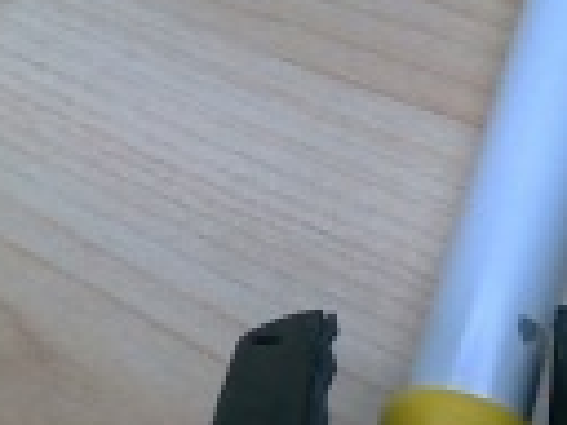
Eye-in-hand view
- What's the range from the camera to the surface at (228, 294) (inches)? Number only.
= 4.9
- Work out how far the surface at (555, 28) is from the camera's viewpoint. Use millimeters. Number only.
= 131
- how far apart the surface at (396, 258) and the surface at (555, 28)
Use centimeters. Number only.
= 3.8
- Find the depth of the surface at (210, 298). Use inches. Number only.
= 4.9
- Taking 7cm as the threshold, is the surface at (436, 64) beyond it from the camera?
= yes
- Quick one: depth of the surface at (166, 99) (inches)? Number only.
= 5.5
